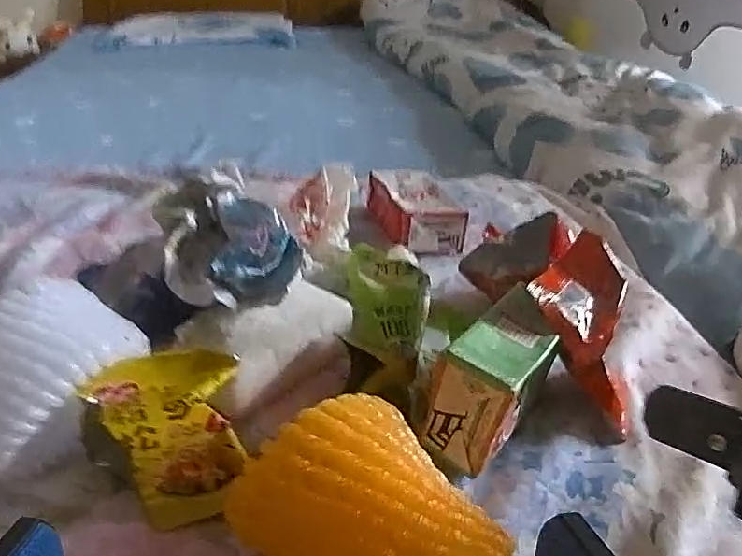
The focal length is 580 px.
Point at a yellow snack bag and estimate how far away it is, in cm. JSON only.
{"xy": [164, 442], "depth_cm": 19.6}
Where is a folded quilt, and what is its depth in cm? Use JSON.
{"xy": [650, 143], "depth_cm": 59.0}
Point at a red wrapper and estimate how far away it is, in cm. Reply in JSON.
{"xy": [590, 320], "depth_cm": 23.5}
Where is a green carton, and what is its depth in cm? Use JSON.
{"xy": [487, 395], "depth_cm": 20.3}
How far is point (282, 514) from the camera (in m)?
0.166
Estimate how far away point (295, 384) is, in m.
0.262
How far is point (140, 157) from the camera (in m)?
0.774
